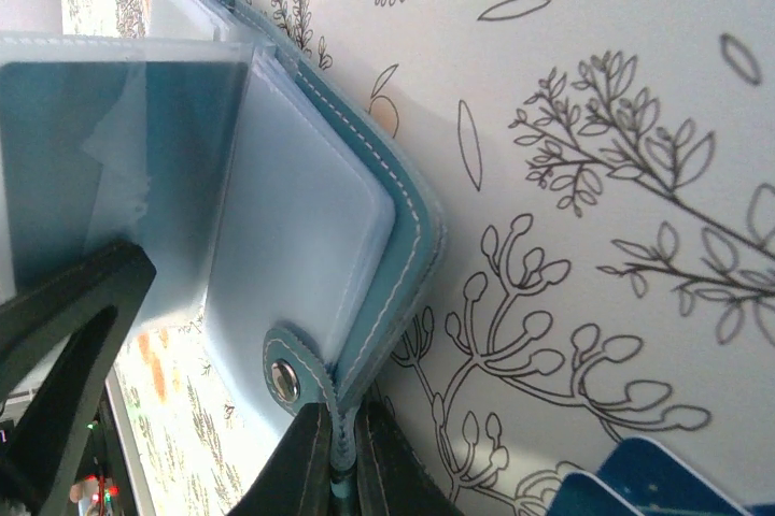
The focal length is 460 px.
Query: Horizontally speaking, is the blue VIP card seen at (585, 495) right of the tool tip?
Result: Yes
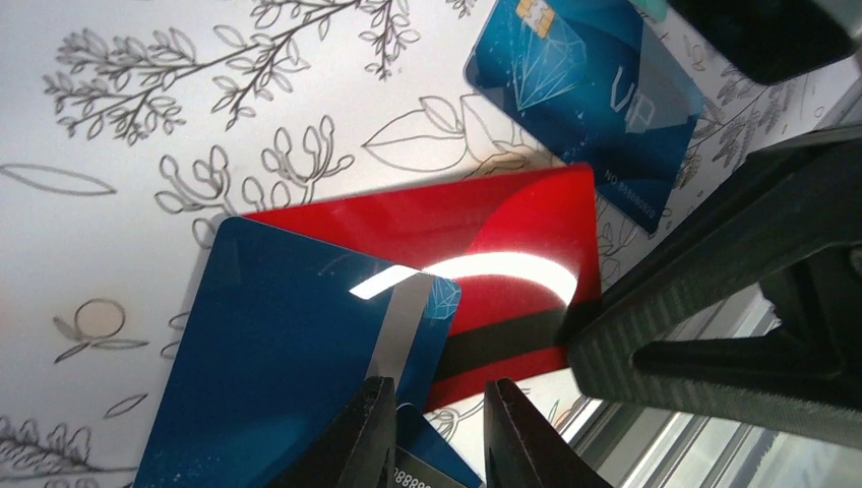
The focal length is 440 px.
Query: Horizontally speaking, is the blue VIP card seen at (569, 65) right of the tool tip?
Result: Yes
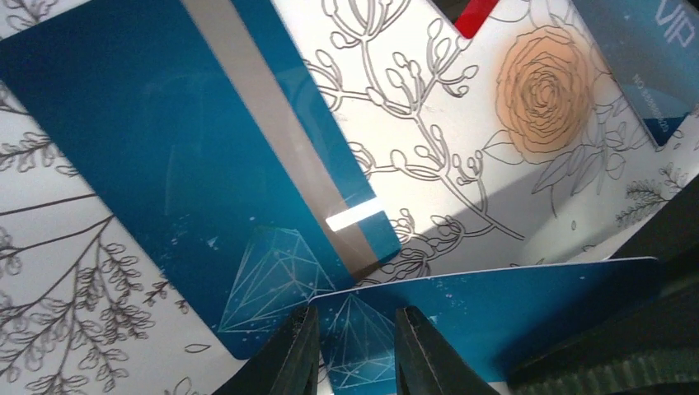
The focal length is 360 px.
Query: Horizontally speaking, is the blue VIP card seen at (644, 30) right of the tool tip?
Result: Yes
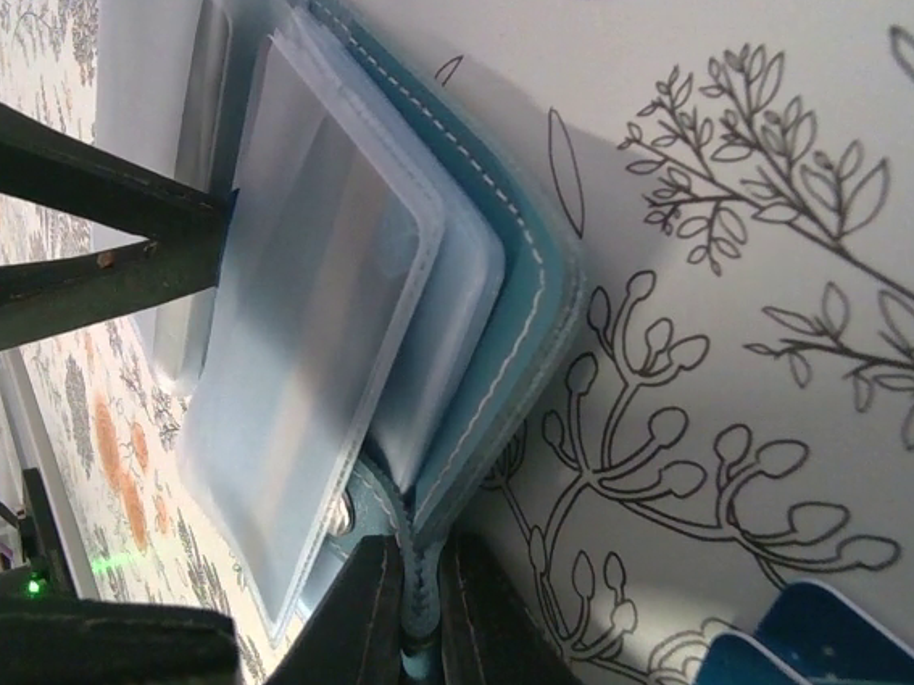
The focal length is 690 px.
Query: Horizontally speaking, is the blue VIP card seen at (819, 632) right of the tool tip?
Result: Yes
